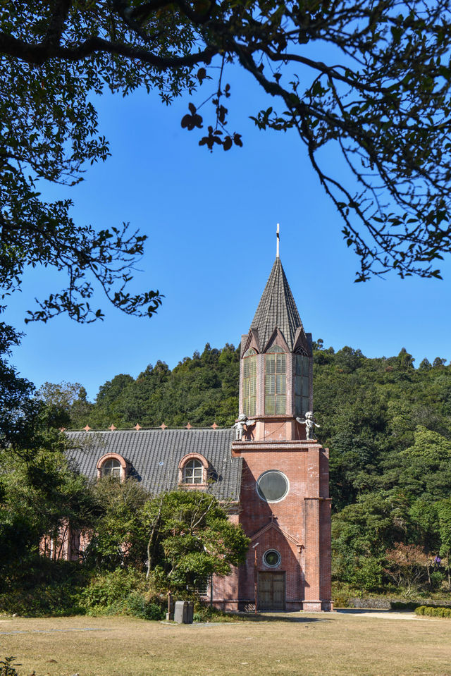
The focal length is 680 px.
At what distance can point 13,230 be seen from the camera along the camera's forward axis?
8359 mm

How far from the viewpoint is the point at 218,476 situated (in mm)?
32594

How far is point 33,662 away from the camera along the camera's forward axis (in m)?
11.7

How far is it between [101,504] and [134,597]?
18.3 feet

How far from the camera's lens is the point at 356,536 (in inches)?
1788

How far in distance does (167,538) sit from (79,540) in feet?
23.6

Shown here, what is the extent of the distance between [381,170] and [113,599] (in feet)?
71.2

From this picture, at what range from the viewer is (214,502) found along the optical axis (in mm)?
26391

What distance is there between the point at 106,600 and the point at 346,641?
387 inches

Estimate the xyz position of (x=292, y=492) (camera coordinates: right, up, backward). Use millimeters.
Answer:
(3159, -7320, -32094)

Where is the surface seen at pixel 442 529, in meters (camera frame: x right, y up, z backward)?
(15.51, -13.63, -48.28)

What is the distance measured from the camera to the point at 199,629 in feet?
66.1

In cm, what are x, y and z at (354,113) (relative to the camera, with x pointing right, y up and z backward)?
(112, 195, -589)

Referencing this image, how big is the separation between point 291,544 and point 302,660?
17803mm

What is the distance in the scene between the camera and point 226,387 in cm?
7331

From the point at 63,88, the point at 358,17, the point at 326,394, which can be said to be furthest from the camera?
the point at 326,394

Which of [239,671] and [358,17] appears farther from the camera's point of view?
[239,671]

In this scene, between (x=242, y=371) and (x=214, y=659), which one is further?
(x=242, y=371)

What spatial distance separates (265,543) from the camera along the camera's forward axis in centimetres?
3117

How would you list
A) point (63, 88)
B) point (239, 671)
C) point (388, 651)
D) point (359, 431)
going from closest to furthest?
point (63, 88) < point (239, 671) < point (388, 651) < point (359, 431)

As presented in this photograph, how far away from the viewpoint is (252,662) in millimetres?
13070

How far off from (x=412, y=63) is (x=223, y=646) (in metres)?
14.0

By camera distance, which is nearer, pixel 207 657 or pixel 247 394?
pixel 207 657
